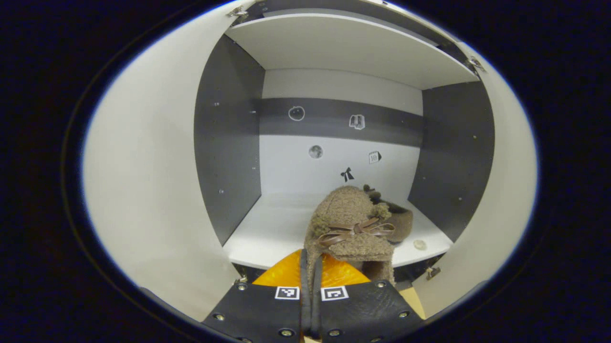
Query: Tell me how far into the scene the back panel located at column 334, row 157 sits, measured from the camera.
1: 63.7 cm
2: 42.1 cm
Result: 2: 42.1 cm
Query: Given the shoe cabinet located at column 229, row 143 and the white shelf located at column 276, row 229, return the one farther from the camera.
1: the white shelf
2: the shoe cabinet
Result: 1: the white shelf
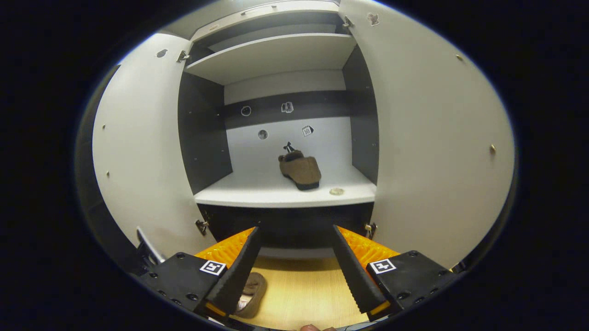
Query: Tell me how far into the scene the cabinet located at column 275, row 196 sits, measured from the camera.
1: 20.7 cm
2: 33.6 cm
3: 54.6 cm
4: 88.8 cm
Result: 2: 33.6 cm
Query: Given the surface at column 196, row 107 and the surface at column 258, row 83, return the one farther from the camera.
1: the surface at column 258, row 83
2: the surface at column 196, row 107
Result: 1: the surface at column 258, row 83
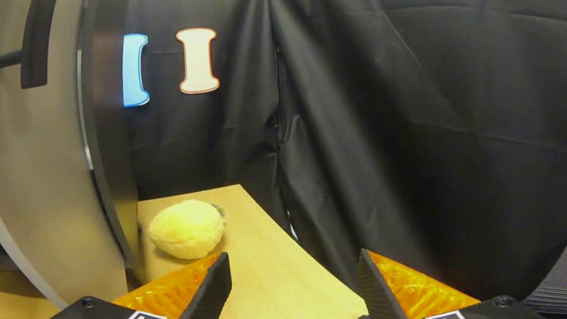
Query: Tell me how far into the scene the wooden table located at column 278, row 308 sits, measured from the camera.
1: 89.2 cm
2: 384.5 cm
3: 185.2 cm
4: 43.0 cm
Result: 4: 43.0 cm
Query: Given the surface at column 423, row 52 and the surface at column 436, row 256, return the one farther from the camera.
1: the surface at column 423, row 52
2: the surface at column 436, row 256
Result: 2: the surface at column 436, row 256
